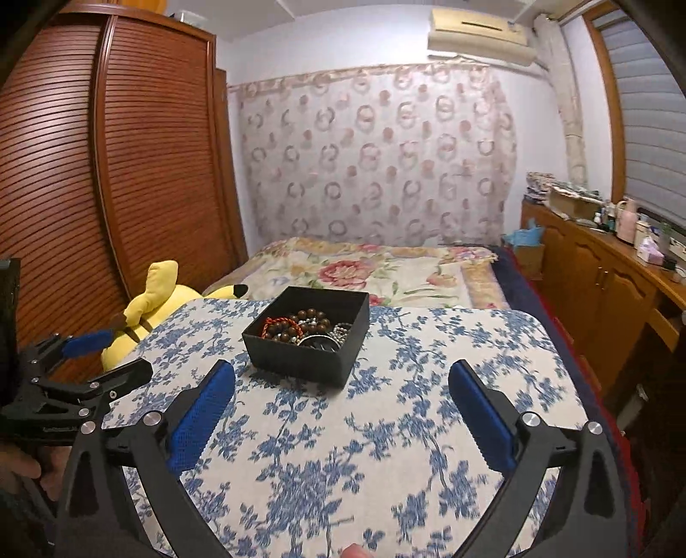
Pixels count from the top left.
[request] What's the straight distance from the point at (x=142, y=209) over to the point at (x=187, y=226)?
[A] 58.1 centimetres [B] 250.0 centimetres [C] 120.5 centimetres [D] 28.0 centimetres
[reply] D
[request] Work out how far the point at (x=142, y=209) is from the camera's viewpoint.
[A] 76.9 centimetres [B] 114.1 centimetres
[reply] A
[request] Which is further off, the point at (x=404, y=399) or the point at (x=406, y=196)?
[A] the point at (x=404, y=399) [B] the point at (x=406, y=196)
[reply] B
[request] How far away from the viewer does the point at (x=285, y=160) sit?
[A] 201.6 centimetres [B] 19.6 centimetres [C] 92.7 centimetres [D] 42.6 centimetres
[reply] A
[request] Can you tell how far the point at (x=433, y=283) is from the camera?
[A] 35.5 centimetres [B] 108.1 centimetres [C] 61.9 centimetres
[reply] B
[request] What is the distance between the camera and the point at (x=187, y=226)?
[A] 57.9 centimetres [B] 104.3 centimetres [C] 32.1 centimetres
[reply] B
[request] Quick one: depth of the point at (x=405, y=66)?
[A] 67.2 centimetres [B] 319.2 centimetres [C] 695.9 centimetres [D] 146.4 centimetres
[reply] D
